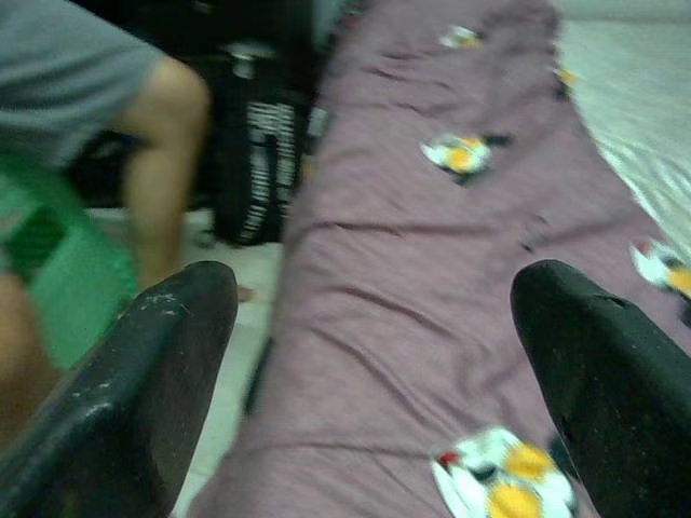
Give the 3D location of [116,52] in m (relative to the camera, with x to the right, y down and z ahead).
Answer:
(-0.328, -0.293, 0.625)

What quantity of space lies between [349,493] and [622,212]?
1.526 feet

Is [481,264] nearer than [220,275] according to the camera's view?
No

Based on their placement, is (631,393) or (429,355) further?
(429,355)

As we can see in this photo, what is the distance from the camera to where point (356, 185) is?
0.608m

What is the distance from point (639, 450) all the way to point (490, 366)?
35.5cm

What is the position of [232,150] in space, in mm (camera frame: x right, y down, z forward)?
(-269, -252, 1034)

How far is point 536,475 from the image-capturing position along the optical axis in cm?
32.8

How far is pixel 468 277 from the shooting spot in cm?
47.5

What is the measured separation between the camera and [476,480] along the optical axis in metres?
0.331

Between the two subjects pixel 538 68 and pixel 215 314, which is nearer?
pixel 215 314

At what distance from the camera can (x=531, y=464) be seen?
1.088 feet

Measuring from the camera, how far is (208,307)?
0.083 m

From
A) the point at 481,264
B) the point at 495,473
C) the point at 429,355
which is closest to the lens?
the point at 495,473

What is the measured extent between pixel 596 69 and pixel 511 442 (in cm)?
88.5

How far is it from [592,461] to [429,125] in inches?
26.91

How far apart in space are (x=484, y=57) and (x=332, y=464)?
32.14 inches

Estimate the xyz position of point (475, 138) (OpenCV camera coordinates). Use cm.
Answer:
(19.5, -18.2, 66.9)

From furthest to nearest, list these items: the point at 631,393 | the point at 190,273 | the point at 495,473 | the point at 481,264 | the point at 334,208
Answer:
the point at 334,208 > the point at 481,264 > the point at 495,473 > the point at 190,273 > the point at 631,393

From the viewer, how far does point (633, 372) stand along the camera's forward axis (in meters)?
0.062

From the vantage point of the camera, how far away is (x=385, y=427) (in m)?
0.362

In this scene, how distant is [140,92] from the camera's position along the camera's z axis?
65.7 cm

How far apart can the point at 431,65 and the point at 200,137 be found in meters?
0.455
